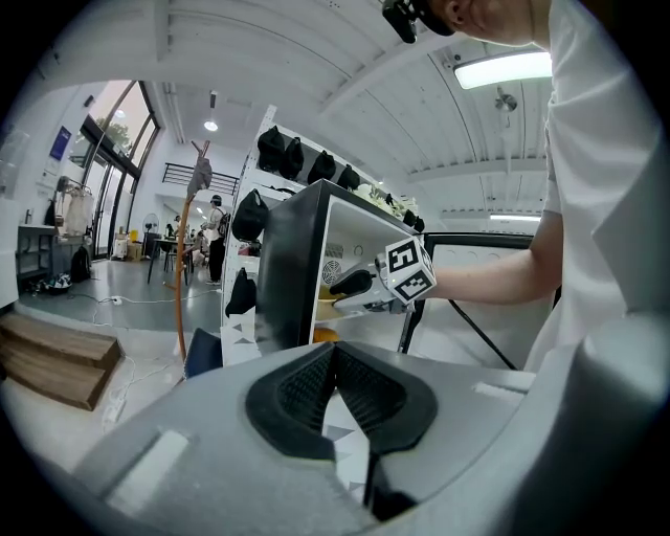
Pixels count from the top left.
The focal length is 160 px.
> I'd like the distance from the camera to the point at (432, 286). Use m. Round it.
0.24 m.
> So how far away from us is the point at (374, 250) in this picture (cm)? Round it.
62 cm.
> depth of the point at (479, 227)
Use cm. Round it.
327 cm.
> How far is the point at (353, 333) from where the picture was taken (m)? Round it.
0.62 m.
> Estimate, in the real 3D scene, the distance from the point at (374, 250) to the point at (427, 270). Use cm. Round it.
40 cm.
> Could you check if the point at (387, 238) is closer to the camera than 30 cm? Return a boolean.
False
